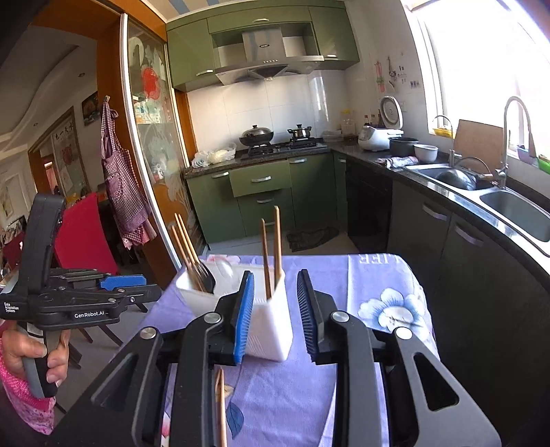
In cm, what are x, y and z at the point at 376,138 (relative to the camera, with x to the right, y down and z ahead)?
(68.5, -58.2, 119.4)

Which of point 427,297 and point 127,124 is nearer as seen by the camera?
point 427,297

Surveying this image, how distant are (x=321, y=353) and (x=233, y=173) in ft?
5.34

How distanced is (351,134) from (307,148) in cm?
73.6

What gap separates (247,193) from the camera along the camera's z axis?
1660 millimetres

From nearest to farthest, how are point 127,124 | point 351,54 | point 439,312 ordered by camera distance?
point 439,312
point 127,124
point 351,54

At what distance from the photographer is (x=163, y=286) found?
153.7 centimetres

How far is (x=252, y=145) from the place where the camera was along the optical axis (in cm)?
181.9

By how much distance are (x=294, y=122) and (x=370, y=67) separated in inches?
39.91

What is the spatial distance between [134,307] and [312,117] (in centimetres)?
249.8

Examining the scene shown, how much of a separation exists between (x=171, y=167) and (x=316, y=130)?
152.1cm

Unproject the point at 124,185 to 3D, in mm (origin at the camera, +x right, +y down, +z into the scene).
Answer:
(-910, -256, 1052)

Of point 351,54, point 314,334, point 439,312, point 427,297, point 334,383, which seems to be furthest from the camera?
point 351,54

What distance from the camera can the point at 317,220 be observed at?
1937 mm

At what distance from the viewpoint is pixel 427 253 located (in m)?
0.68

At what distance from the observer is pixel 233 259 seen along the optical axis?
1.891 ft

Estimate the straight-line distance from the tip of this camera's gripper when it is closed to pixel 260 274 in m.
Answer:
0.15

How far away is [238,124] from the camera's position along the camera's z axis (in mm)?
2007

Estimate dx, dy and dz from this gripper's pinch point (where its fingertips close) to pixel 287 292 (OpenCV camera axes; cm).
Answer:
(3.0, 10.2, 30.6)

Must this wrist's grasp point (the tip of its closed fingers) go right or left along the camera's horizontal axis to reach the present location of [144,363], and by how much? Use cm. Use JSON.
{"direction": "left", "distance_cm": 4.3}

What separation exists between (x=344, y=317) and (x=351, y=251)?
1709 millimetres

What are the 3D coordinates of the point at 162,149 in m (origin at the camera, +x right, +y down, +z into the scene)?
(-0.832, -0.578, 1.358)

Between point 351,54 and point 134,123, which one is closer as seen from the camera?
point 134,123

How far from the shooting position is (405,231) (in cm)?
84.0

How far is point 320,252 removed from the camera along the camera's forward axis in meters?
1.74

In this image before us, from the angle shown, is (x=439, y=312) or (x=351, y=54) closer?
(x=439, y=312)

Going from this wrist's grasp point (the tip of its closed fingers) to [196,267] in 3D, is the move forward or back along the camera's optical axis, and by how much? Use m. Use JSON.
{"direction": "forward", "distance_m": 0.162}
